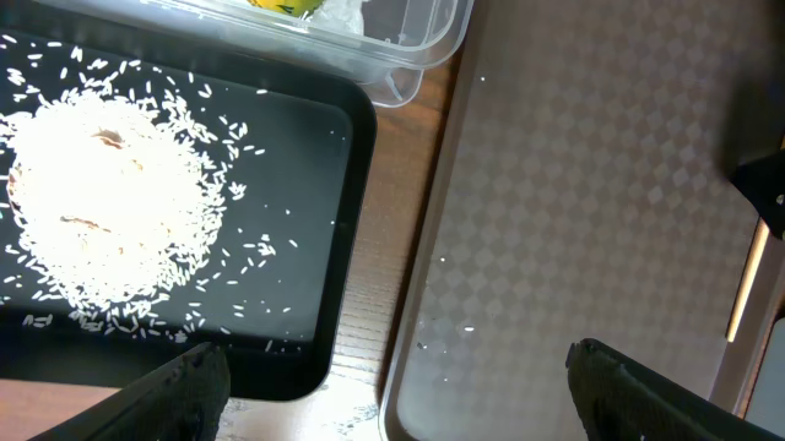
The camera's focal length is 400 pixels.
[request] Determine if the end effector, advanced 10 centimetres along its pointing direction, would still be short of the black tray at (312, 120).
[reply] Yes.
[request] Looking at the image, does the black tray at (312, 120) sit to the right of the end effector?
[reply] No.
